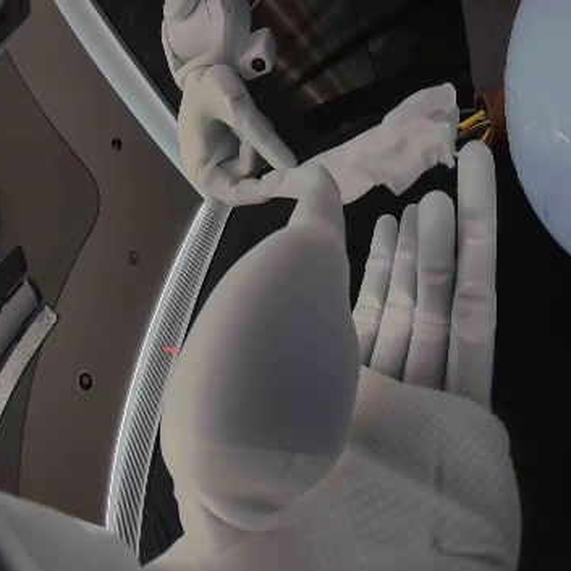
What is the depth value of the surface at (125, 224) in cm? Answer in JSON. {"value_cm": 101.4}
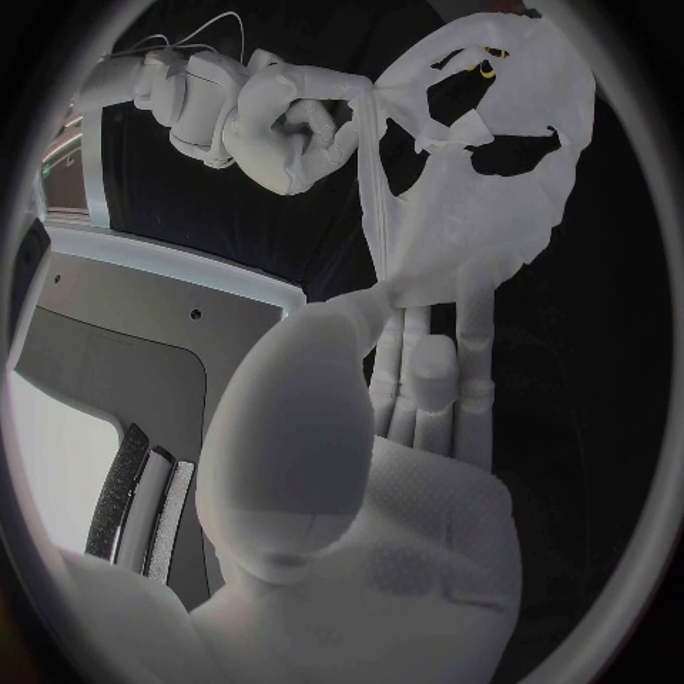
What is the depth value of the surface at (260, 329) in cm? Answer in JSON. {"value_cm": 122.4}
